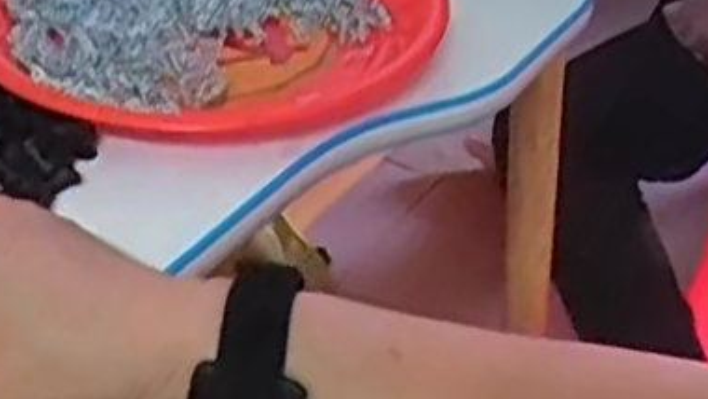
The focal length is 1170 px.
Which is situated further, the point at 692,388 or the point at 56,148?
the point at 56,148

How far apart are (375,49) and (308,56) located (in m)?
0.03

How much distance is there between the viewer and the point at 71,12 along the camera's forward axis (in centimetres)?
58.8

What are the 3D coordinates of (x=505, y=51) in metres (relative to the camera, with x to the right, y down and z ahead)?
(0.095, -0.093, 0.735)

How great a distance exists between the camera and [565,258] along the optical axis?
1025mm

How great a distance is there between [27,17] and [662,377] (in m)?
0.37

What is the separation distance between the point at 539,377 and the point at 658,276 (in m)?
0.69

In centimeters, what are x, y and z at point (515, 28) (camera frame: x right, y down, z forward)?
(9.9, -10.4, 71.6)

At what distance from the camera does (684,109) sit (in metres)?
1.11

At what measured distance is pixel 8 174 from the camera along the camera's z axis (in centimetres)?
48.2

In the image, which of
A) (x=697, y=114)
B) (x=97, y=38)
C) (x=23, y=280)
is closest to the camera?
(x=23, y=280)

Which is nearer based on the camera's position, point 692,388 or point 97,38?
point 692,388

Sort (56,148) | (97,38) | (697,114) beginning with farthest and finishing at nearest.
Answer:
(697,114)
(97,38)
(56,148)

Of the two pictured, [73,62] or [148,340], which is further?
[73,62]

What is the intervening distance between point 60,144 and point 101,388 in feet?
0.62

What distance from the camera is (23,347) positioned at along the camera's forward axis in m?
0.34

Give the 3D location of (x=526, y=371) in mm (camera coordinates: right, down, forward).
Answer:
(54, 54, 362)

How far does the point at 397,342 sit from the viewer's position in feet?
1.18

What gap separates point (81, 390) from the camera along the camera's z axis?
0.34m

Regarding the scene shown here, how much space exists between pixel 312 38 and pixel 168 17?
0.237 ft

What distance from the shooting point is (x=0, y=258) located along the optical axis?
1.139ft

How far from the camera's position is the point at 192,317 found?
0.35 m

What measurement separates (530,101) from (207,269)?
0.43 meters
